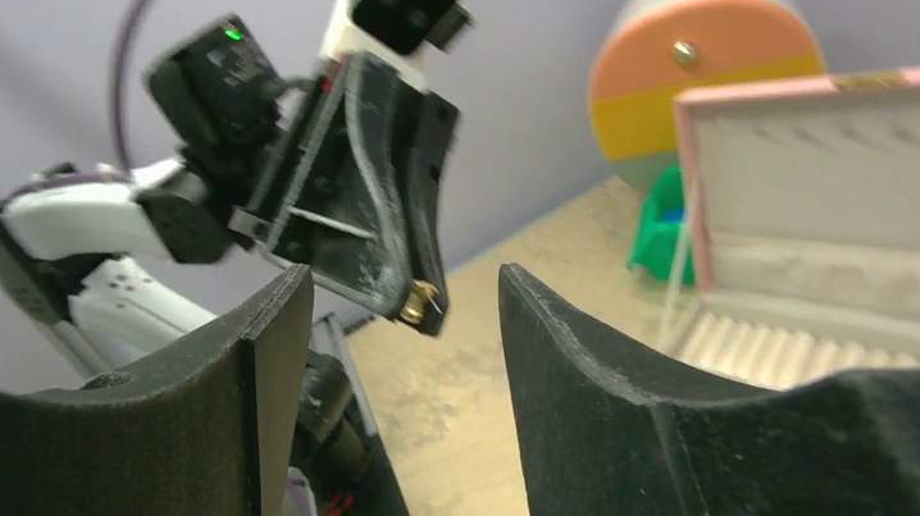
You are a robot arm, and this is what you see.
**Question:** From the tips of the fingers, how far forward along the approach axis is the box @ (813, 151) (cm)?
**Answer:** Estimated 18.4 centimeters.

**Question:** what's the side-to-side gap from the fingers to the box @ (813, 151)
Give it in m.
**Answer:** That's 0.273 meters to the right.

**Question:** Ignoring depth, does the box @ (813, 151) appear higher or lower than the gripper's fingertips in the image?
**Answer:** The box @ (813, 151) is higher in the image.

